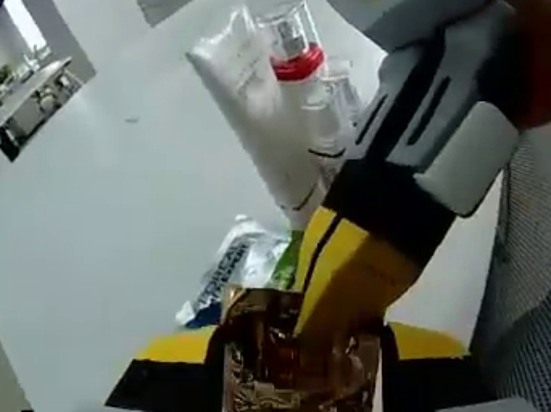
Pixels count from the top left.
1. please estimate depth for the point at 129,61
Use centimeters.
89.1 cm
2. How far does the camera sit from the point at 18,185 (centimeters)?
66.9 cm
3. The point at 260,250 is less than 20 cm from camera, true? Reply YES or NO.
NO
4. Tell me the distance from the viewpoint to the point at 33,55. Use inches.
135.3 in
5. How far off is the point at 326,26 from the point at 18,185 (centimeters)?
79.5 cm
